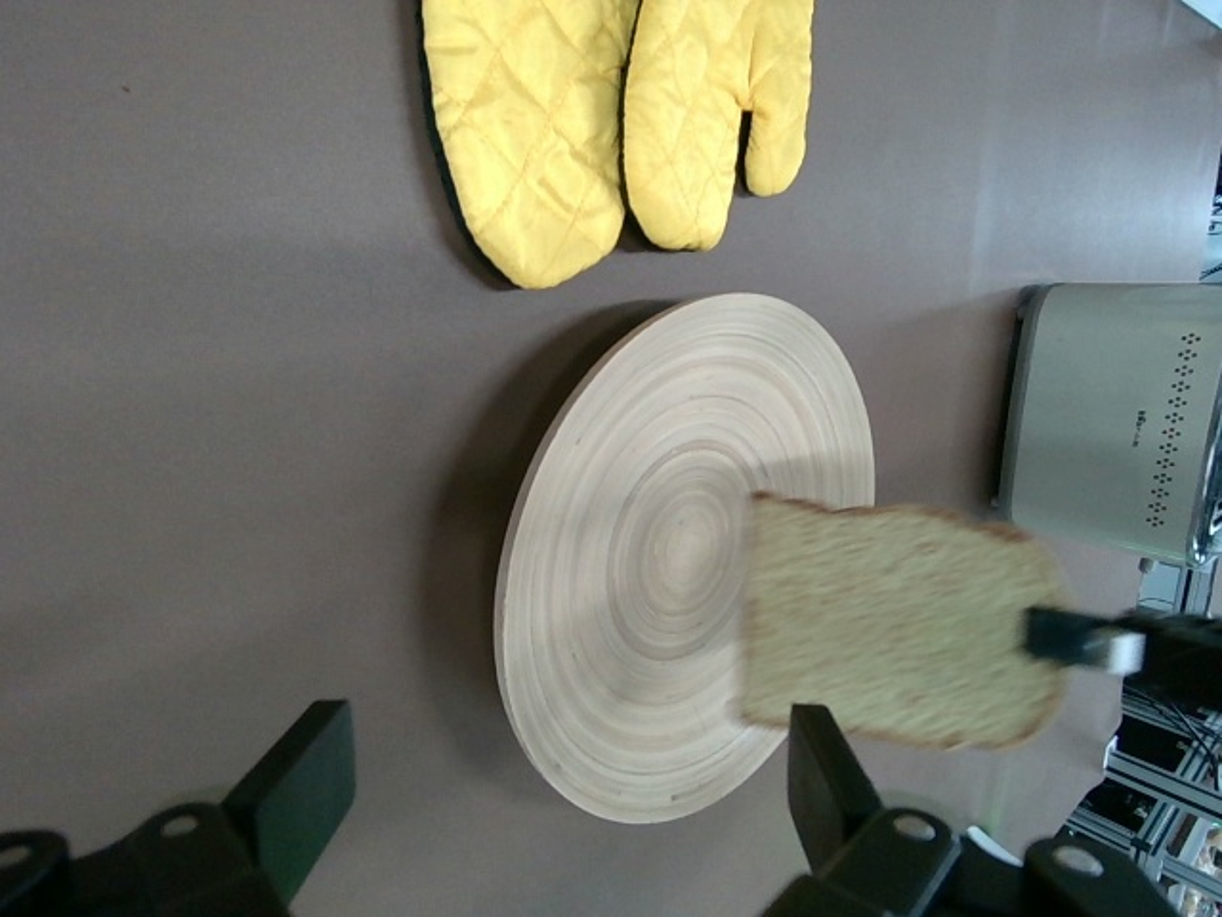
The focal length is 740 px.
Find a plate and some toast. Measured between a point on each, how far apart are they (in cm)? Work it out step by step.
Plate: at (611, 575), depth ≈ 39.3 cm
Toast: at (898, 619), depth ≈ 36.7 cm
Gap across the image ≈ 14.4 cm
Depth gap = 39.3 - 36.7 = 2.6 cm
Total distance = sqrt(gap across the image^2 + depth gap^2) = sqrt(14.4^2 + 2.6^2) = 14.6 cm
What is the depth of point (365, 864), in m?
0.345
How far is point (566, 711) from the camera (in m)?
0.370
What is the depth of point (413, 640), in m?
0.342
